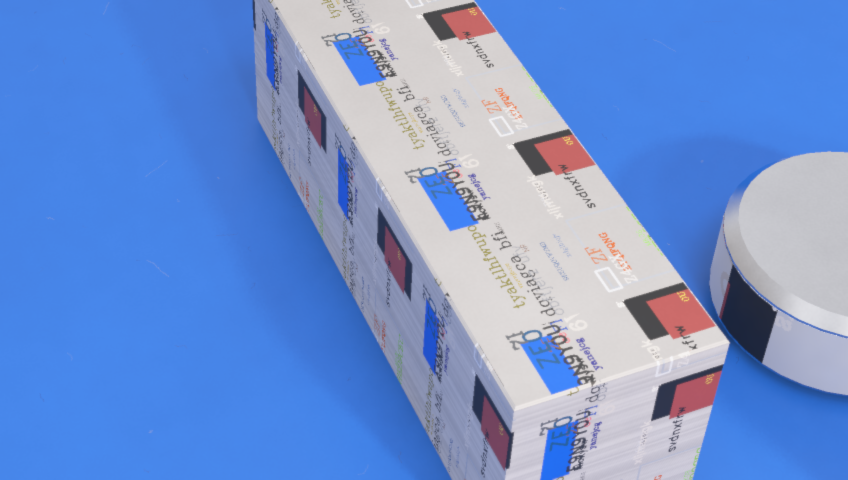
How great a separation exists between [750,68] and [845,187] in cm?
11.2

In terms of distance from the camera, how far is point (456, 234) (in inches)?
17.14

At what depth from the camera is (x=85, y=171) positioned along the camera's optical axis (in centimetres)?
54.7

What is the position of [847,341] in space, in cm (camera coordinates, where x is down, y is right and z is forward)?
(3.1, 12.8, 46.6)

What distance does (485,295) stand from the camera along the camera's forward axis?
0.419 metres

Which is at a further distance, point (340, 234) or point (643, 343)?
point (340, 234)

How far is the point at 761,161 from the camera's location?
0.566m

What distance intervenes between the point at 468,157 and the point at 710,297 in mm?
110

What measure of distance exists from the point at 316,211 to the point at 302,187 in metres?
0.014

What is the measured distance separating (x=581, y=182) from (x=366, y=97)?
0.073m

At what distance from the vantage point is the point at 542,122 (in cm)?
47.1

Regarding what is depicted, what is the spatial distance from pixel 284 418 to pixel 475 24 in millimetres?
142

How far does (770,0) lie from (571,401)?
0.296 metres

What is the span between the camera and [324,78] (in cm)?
48.2

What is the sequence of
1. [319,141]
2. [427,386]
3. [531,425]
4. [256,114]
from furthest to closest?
[256,114]
[319,141]
[427,386]
[531,425]

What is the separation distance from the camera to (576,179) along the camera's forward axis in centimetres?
45.4

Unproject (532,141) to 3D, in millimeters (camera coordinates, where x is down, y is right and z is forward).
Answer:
(-30, 33, 465)

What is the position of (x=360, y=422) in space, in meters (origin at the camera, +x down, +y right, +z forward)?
(0.056, -0.019, 0.473)

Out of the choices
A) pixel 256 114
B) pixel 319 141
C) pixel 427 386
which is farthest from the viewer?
pixel 256 114

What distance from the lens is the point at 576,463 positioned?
0.421m

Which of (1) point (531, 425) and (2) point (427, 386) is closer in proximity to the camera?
(1) point (531, 425)

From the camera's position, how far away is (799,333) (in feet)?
1.547
